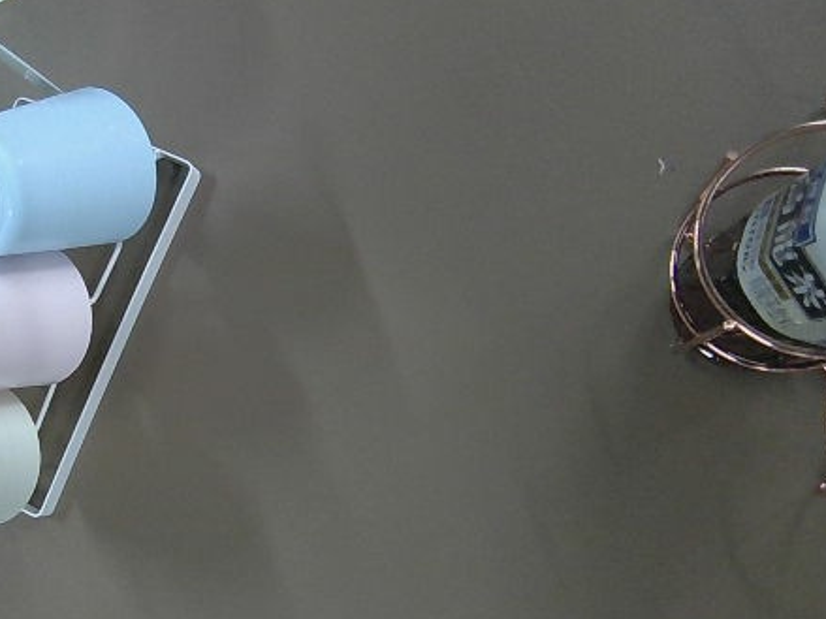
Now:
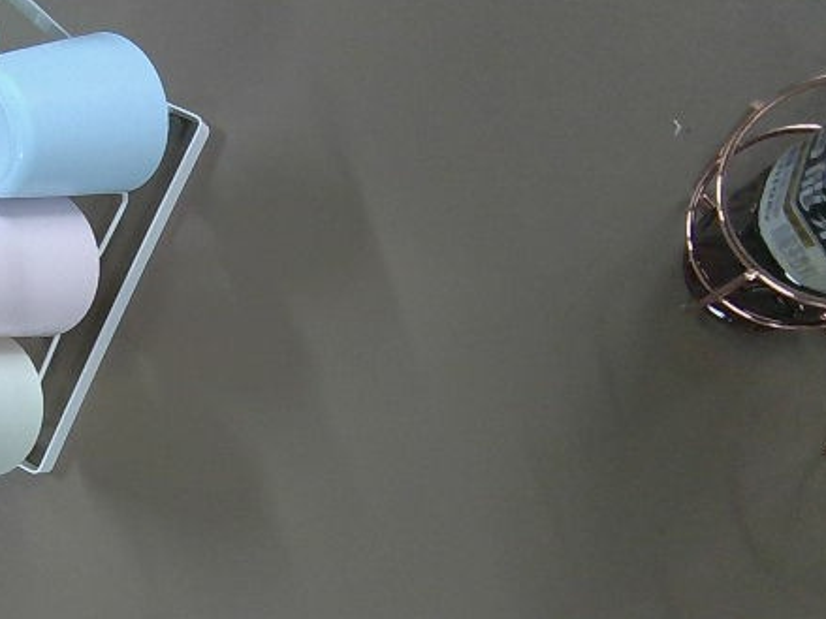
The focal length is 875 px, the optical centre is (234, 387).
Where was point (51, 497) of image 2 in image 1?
[53, 540]
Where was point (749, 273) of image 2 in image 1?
[728, 323]
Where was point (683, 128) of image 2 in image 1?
[668, 167]
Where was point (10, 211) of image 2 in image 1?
[1, 269]
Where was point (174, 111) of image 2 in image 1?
[164, 158]
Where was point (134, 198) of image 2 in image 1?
[128, 244]
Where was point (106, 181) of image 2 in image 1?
[95, 234]
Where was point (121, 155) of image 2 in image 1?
[109, 209]
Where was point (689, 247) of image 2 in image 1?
[673, 289]
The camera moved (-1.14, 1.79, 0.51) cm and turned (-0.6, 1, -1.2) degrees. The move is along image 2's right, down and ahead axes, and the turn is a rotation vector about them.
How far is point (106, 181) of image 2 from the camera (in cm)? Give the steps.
Same point in image 1: (95, 234)
Lens distortion: small
Corrected for the turn = (95, 234) rotated by (0.6, -1, 1.2) degrees = (82, 221)
Disparity in y = 221 - 181 = 40 px
Pixels from centre = 221 - 387 = -166 px
Depth = (focal length * move down - pixels from centre * move ahead) / disparity = (875 * 1.79 - (-166) * 0.51) / 40 = (1566.25 - (-84.66)) / 40 = 1650.91 / 40 = 41.3 cm
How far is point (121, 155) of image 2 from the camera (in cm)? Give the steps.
Same point in image 1: (109, 209)
Lens distortion: small
Corrected for the turn = (109, 209) rotated by (0.6, -1, 1.2) degrees = (97, 196)
Disparity in y = 196 - 155 = 41 px
Pixels from centre = 196 - 387 = -191 px
Depth = (focal length * move down - pixels from centre * move ahead) / disparity = (875 * 1.79 - (-191) * 0.51) / 41 = (1566.25 - (-97.41)) / 41 = 1663.66 / 41 = 40.6 cm
